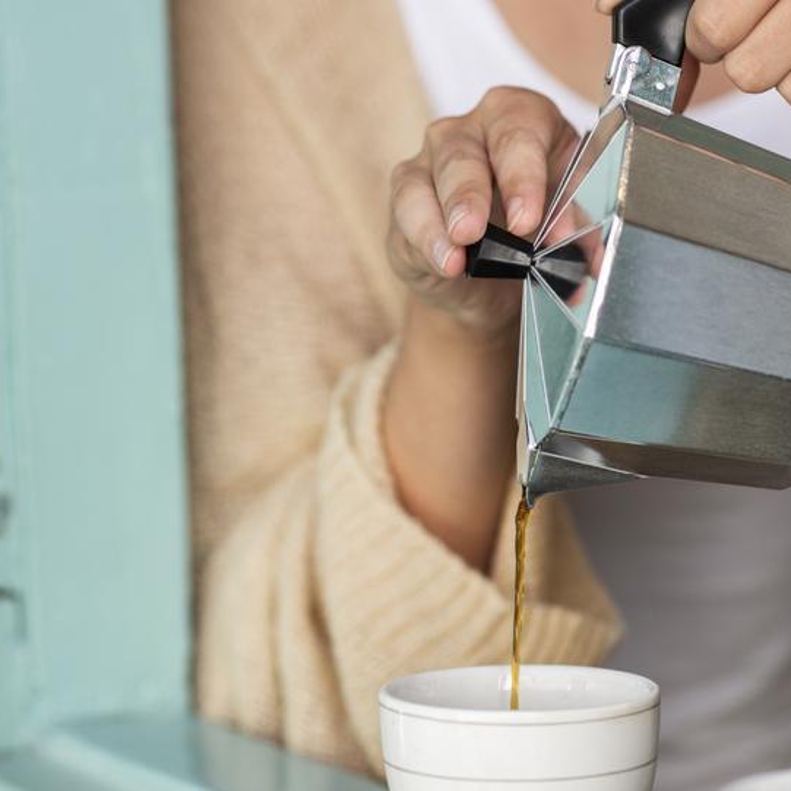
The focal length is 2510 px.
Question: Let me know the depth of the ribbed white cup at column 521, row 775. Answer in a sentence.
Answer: In this image, the depth of the ribbed white cup at column 521, row 775 is roughly 72.2 centimeters.

